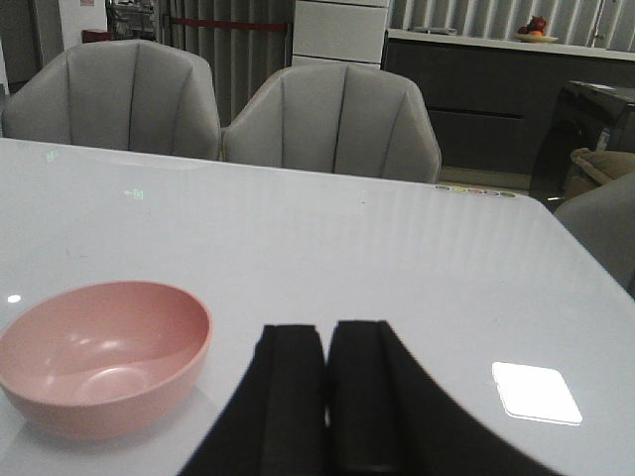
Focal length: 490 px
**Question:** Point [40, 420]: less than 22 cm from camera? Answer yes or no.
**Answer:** No

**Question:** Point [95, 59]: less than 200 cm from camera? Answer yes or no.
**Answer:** Yes

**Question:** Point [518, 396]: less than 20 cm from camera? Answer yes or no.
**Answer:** No

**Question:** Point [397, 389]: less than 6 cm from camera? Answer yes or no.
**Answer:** No

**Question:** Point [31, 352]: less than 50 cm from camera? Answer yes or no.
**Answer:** Yes

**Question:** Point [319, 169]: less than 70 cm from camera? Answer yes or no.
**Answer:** No

